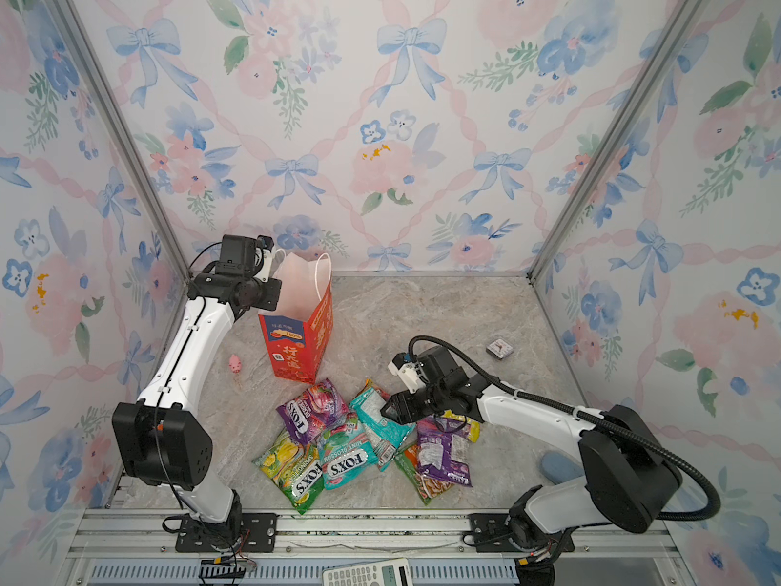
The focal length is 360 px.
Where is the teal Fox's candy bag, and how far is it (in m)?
(345, 454), 0.810 m
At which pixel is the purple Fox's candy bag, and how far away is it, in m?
(318, 408), 0.873 m
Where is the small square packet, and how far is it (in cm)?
(499, 347), 102.4 cm
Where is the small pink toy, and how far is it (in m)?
(234, 364), 0.988 m
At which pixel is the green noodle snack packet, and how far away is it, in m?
(427, 487), 0.802 m
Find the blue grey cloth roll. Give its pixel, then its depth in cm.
(554, 464), 81.8 cm
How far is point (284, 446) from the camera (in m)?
0.83
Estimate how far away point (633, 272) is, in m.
0.85
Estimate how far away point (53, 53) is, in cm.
69.8
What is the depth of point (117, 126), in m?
0.85
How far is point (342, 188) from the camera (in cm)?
103.6
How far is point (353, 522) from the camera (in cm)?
78.0
